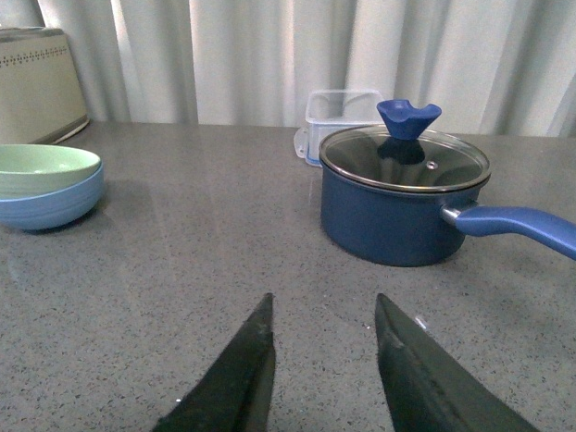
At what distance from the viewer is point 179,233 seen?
0.41 meters

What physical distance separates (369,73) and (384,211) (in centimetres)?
45.8

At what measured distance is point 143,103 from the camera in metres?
0.77

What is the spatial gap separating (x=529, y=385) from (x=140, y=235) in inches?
14.98

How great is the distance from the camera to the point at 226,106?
2.498ft

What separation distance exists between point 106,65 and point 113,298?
2.007ft

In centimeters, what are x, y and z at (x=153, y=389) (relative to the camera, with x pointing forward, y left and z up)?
(24.8, 9.2, -11.9)

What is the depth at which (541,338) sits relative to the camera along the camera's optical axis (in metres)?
0.29

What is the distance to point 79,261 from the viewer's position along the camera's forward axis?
1.215ft

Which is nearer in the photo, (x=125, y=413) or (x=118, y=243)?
(x=125, y=413)

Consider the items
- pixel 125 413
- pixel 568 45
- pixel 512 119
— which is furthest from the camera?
pixel 512 119

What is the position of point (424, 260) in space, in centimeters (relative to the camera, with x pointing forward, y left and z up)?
(35.9, -13.3, -4.3)

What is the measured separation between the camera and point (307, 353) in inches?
10.78

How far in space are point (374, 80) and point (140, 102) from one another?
482 mm

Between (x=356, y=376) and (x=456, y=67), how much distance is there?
0.63 metres

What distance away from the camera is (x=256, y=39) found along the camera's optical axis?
70.3 cm

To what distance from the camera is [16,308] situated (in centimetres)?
31.3

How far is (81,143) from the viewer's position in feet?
2.23

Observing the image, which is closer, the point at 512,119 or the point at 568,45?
the point at 568,45

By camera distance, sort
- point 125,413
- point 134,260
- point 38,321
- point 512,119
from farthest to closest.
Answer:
point 512,119, point 134,260, point 38,321, point 125,413

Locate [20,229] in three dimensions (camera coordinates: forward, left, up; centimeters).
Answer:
(42.0, 30.8, -1.6)

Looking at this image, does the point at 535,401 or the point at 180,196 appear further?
the point at 180,196

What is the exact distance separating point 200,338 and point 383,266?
18.7 cm
